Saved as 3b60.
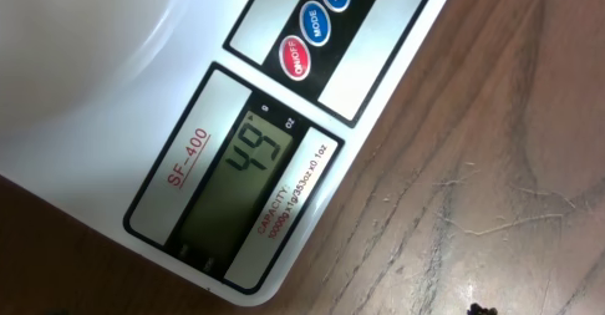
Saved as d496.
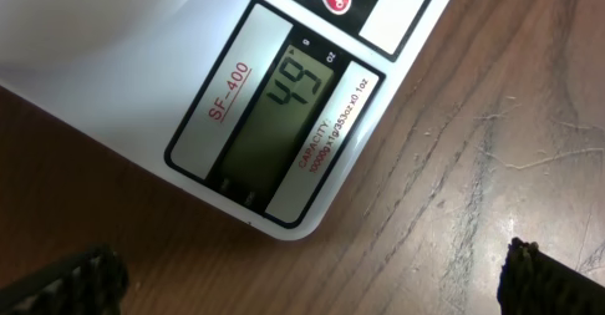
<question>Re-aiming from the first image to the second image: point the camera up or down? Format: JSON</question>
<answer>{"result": "down"}</answer>
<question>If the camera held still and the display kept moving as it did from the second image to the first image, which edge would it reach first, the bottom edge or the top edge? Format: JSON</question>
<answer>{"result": "the bottom edge"}</answer>
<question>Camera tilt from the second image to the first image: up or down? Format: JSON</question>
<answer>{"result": "up"}</answer>
